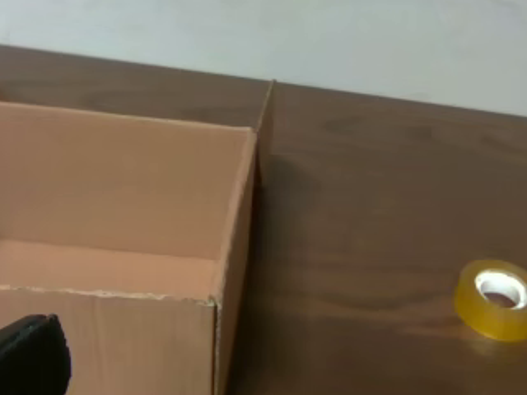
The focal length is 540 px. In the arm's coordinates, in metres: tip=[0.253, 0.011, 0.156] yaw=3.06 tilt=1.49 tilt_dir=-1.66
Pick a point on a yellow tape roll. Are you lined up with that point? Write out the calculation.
Yellow tape roll: at (488, 277)
Spot straight below the gripper: below the picture
Gap right in the picture: about 0.122 m
Gap up in the picture: about 0.203 m
Picture right, in the arm's axes = (cos(yaw), sin(yaw)) = (cos(3.06), sin(3.06)) = (-0.997, 0.082)
Picture up, in the arm's axes = (-sin(yaw), cos(yaw)) = (-0.082, -0.997)
Move = gap right * picture right + gap up * picture up = 0.122 * (-0.997, 0.082) + 0.203 * (-0.082, -0.997) = (-0.138, -0.192) m
Goal = tip + move = (0.253, 0.011) + (-0.138, -0.192) = (0.115, -0.181) m
Length of the move = sqrt((-0.138)^2 + (-0.192)^2) = 0.236 m
Lined up (within 0.02 m)? 0.236 >= 0.02, so no
